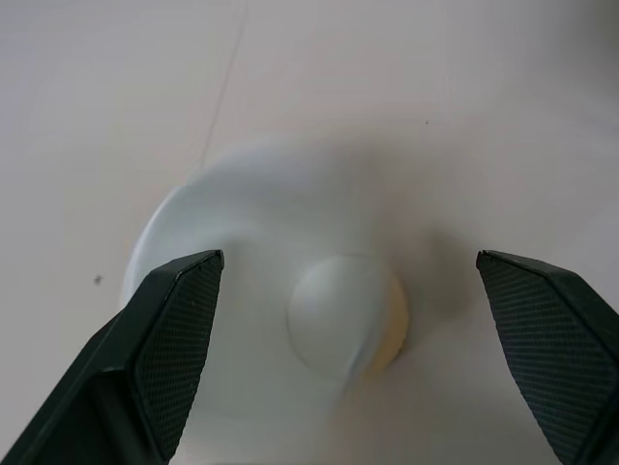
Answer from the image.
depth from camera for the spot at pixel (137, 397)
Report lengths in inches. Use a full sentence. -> The spot at pixel (137, 397) appears at a camera distance of 2.3 inches.
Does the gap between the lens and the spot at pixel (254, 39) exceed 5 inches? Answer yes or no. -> Yes
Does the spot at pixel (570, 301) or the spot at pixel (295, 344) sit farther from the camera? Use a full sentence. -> Comparing the spot at pixel (570, 301) with the spot at pixel (295, 344), the object at greater depth is the spot at pixel (295, 344).
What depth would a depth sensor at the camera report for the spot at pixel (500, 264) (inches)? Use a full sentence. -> Relative to the camera, the spot at pixel (500, 264) sits at a depth of 3.7 inches.
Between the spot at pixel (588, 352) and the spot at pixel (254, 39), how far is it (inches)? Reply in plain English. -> Straight-line distance, the spot at pixel (254, 39) to the spot at pixel (588, 352): 10.6 inches.
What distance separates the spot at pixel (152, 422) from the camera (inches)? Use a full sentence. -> Relative to the camera, the spot at pixel (152, 422) sits at a depth of 2.5 inches.
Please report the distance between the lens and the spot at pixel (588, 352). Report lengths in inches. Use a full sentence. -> From the viewpoint of this photo, the spot at pixel (588, 352) is 2.5 inches away.
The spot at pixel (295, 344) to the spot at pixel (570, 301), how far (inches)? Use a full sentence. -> The direct distance between the spot at pixel (295, 344) and the spot at pixel (570, 301) works out to 4.3 inches.
